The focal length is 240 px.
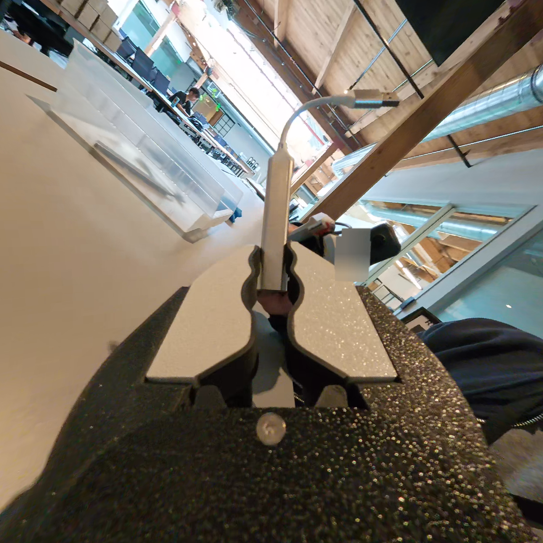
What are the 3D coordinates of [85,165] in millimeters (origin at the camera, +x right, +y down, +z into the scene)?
(-248, -141, 316)

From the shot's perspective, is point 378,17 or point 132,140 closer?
point 132,140

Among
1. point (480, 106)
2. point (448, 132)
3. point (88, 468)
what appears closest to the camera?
point (88, 468)

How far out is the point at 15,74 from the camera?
35.0 centimetres

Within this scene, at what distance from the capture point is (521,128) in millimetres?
2691

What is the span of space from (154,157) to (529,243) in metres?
2.69

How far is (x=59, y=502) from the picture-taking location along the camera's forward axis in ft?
0.14

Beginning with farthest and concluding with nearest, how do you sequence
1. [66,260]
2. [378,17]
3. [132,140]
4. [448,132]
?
[378,17]
[448,132]
[132,140]
[66,260]

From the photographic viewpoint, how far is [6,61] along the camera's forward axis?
358 millimetres

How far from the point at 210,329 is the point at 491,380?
39.5 centimetres

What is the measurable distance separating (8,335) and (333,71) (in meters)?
6.25

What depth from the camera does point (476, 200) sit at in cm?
256.3

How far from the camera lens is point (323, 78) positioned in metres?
4.79

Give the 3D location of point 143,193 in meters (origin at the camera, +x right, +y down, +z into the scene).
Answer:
(-0.211, -0.127, 0.390)

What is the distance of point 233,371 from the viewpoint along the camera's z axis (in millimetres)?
69

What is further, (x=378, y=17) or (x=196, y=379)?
(x=378, y=17)

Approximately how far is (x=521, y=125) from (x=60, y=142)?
4182 millimetres

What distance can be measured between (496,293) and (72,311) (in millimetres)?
2461

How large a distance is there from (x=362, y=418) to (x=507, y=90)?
275.1 cm

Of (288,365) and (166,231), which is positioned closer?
(288,365)

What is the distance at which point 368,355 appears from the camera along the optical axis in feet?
0.22

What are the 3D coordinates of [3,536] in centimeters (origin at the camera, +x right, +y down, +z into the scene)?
(-9.5, 9.4, 8.7)

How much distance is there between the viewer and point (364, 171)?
1685 millimetres
